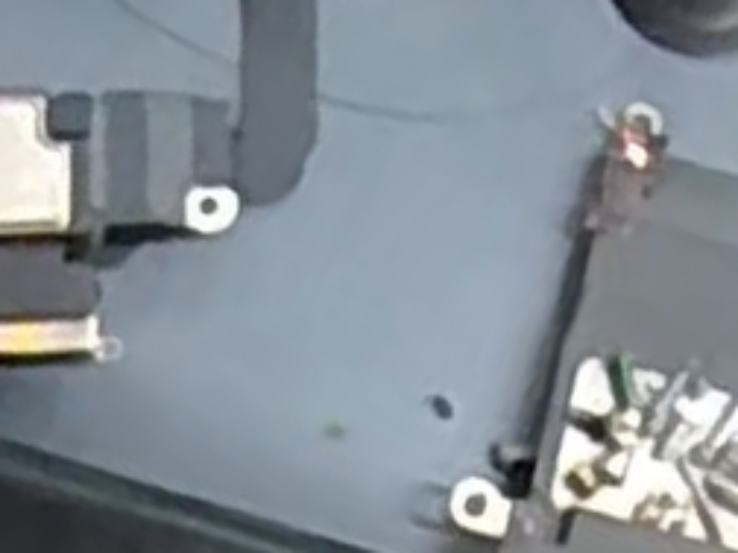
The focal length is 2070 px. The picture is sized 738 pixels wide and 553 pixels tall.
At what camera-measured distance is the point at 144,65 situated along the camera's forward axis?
0.151 metres

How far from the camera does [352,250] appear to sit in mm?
150

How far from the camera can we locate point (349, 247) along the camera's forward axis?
5.92 inches

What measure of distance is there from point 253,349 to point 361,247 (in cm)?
1.1

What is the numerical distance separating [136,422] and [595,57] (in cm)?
4.3

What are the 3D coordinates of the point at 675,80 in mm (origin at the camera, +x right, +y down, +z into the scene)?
(23, -15, 155)

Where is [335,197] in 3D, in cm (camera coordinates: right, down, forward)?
(-0.2, -0.6, 15.1)

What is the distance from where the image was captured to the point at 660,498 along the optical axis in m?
0.141

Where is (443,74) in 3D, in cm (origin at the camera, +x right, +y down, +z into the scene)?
(0.6, -1.5, 15.3)

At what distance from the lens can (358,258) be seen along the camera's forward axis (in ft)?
0.493

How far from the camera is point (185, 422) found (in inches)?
5.78

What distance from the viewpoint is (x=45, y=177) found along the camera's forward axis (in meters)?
0.144

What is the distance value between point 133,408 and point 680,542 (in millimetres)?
39

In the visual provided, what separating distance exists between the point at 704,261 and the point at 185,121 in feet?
0.125

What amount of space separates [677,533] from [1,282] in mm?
49

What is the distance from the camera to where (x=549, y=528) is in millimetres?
140

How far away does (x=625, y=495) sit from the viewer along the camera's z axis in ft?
0.460
